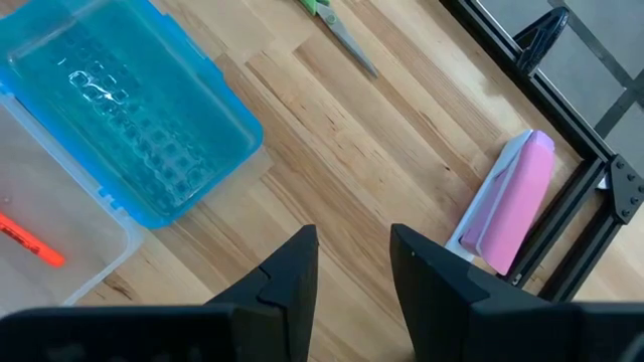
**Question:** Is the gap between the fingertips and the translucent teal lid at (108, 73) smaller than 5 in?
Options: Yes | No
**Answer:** No

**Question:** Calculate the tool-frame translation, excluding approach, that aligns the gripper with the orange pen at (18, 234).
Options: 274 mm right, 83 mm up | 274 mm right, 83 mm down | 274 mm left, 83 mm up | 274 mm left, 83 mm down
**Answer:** 274 mm left, 83 mm down

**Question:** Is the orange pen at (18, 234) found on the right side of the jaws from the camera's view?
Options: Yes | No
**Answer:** No

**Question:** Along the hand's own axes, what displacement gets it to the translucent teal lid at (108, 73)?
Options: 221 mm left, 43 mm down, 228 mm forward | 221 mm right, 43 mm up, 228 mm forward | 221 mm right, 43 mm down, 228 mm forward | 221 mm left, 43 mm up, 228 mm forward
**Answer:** 221 mm left, 43 mm up, 228 mm forward

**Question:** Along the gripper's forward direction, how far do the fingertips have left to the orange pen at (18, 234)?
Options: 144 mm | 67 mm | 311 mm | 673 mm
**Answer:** 144 mm

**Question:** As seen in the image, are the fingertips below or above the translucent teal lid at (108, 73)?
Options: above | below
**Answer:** below

